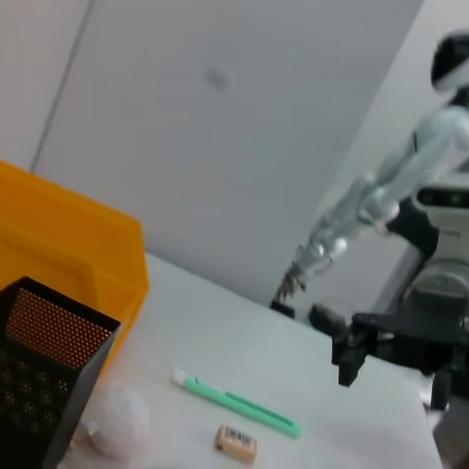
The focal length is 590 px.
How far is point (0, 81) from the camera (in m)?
0.672
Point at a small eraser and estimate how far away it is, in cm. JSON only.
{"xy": [235, 442], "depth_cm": 48.3}
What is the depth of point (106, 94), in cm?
82.7
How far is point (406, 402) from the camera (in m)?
0.721
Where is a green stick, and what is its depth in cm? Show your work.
Pixel: (237, 406)
Opposite edges: (172, 375), (300, 432)
Size in the image = sqrt((300 - 172)^2 + (432 - 375)^2) = 140 px
Actual size ≈ 12.8 cm
Distance = focal length * actual size / size in the image = 590 * 12.8 / 140 = 53.9 cm
